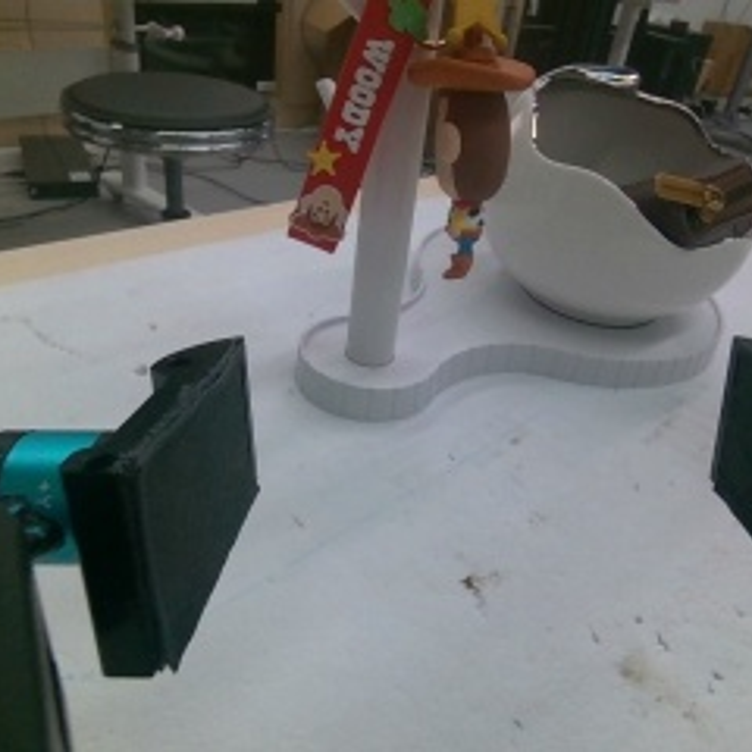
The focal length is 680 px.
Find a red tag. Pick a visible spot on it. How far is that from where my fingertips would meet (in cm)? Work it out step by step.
Where the fingertips would meet: pixel (484, 421), depth ≈ 11.4 cm
Red tag: pixel (383, 42), depth ≈ 20.7 cm
Ahead = object depth − fingertip depth = 20.7 − 11.4 = 9.3 cm
Right of the fingertips ≈ -2.3 cm
Down from the fingertips ≈ -10.9 cm
Straight-line distance = √(ahead² + right² + down²) = √(9.3² + (-2.3)² + (-10.9)²) = 14.5 cm
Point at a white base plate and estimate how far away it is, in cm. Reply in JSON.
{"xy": [477, 330], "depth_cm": 31.2}
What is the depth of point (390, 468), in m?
0.24
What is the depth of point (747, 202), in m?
0.30
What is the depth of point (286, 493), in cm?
22.6
